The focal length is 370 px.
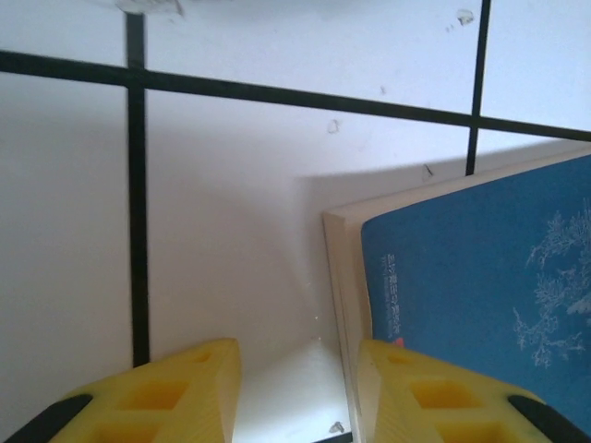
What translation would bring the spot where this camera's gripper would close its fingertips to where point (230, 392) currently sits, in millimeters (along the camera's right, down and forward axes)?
(-16, 5, -9)

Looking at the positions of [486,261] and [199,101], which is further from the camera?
[486,261]

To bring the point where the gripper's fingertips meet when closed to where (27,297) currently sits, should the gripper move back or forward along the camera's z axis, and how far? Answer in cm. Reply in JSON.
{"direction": "back", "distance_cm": 2.0}

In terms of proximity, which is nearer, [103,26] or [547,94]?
[103,26]

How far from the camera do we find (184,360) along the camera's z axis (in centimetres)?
7.8

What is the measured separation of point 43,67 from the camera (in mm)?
70

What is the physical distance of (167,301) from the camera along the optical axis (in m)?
0.085

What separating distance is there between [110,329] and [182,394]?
0.081 feet

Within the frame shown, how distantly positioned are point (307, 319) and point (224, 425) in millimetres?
33

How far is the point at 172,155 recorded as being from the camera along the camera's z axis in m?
0.081

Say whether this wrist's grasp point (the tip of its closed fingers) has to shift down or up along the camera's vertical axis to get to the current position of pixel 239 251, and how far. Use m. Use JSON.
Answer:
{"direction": "up", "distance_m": 0.027}

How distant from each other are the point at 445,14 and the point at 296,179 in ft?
0.221

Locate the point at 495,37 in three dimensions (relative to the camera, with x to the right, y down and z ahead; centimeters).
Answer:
(6.4, -5.9, 11.5)

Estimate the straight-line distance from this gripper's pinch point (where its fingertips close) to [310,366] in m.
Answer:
0.011

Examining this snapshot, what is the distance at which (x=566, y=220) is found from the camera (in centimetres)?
12.4

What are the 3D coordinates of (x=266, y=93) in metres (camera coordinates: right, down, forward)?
(-0.007, -0.031, 0.088)

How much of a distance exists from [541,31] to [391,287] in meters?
0.104

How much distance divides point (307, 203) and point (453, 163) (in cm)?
5.2

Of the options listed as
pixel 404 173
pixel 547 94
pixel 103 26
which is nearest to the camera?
pixel 103 26

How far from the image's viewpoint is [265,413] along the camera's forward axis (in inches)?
3.88

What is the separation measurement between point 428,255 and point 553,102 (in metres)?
0.082

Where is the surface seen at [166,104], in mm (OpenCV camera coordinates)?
(-28, -26, 79)

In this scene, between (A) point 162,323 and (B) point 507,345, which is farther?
(B) point 507,345

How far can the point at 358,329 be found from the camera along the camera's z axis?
96mm

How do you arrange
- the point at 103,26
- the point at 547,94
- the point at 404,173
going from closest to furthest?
the point at 103,26 → the point at 404,173 → the point at 547,94

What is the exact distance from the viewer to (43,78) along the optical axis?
0.070m

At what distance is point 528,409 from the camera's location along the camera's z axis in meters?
0.060
